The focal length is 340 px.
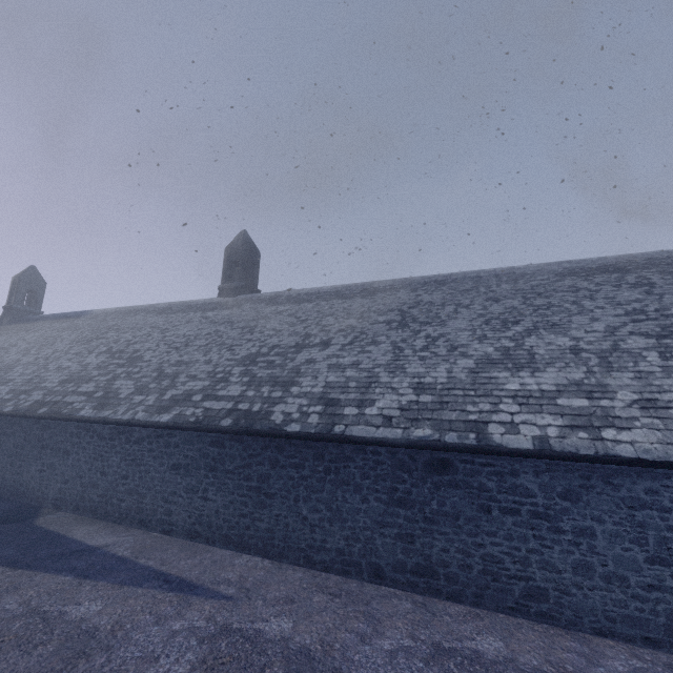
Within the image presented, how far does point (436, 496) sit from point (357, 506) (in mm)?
1730

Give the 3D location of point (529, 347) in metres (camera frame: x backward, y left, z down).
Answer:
(-8.72, -5.00, 0.29)

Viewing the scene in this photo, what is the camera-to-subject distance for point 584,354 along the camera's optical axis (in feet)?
26.3

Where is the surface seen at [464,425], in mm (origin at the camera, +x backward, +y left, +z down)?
(-7055, -2679, 1863)

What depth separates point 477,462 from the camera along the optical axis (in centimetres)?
664

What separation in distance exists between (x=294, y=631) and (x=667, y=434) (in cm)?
712

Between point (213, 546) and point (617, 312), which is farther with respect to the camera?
point (617, 312)

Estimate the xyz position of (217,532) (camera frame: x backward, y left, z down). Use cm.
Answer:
(-843, 299, 491)

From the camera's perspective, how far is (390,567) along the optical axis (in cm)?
684

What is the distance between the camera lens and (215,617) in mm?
5637

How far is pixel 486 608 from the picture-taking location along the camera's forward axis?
6.13 m

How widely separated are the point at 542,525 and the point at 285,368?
7357mm

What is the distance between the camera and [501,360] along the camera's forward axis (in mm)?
8555

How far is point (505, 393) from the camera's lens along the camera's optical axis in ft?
24.8

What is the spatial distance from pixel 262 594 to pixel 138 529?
5.05 metres

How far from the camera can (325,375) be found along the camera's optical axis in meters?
9.71

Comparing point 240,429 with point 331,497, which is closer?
point 331,497

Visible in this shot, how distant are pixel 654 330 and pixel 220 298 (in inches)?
688

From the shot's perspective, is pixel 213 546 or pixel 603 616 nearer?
pixel 603 616

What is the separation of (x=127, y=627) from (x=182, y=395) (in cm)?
610

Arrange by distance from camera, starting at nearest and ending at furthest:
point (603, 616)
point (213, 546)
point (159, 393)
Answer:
point (603, 616) < point (213, 546) < point (159, 393)

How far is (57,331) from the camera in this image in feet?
65.0

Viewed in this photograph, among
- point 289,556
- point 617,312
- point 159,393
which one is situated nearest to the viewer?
point 289,556
